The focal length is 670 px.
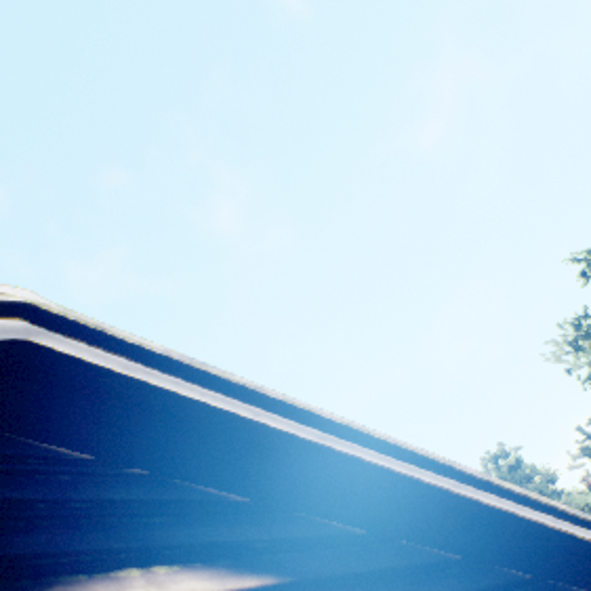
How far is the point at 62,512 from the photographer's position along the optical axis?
2690 mm

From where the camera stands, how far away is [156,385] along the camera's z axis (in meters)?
2.93

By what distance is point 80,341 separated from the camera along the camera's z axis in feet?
9.50

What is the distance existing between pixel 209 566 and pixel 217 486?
61 cm

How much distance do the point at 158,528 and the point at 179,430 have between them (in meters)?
0.49

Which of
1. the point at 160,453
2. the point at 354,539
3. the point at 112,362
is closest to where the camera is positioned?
the point at 112,362

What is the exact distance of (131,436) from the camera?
3145 mm

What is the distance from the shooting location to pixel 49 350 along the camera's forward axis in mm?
2735

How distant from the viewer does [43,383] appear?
2924 mm

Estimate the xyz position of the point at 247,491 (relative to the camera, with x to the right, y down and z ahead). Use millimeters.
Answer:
(-255, 1052, 3479)

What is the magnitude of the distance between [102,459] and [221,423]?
1.91 feet

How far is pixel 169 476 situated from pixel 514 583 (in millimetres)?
2642

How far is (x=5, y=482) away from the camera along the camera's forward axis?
268 cm

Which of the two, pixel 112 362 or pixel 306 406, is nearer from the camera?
pixel 112 362

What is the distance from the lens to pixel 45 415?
9.79 ft

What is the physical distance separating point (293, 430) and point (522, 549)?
2.31 metres

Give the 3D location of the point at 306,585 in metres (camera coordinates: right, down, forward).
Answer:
(0.04, 1.41, 3.07)

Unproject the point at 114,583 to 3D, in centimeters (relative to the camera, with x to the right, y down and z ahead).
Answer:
(-68, 110, 247)

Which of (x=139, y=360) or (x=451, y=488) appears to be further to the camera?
(x=451, y=488)

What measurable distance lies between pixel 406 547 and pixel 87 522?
82.0 inches

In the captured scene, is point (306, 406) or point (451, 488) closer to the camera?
point (306, 406)

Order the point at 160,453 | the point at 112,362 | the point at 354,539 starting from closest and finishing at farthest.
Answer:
the point at 112,362, the point at 160,453, the point at 354,539

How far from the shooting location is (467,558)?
4294 millimetres
